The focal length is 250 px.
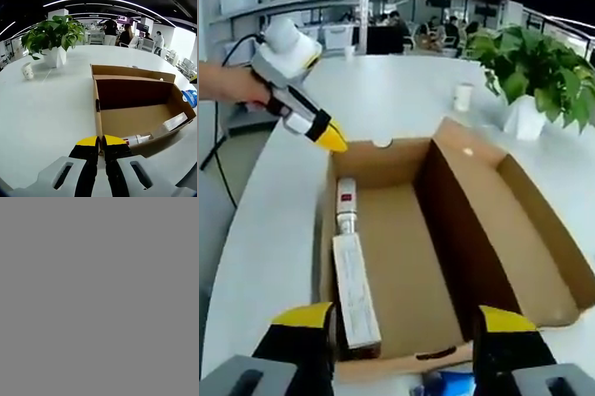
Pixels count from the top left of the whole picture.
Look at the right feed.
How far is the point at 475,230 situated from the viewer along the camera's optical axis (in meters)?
0.247

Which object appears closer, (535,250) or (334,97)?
(535,250)

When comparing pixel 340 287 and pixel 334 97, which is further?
pixel 334 97

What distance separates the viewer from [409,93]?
2.655 feet

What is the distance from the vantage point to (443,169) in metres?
0.327

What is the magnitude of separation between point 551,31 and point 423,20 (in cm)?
306.0

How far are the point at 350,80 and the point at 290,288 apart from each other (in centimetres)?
88.3

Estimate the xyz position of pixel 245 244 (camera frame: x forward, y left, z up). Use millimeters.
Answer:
(307, 218, -69)

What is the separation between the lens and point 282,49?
0.224 meters

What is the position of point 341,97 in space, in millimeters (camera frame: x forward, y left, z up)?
(745, 180, 321)

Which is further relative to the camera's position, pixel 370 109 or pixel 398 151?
pixel 370 109

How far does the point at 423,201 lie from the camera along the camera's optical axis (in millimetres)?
386

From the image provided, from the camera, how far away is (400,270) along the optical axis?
0.962 feet

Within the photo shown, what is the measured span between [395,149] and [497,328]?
31.1 cm

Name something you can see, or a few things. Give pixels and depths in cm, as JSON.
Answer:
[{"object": "small white bottle", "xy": [346, 205], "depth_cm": 33.5}, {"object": "long white carton", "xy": [352, 289], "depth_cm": 20.5}]

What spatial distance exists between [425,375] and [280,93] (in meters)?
0.354

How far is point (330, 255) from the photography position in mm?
236

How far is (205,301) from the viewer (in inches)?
9.86
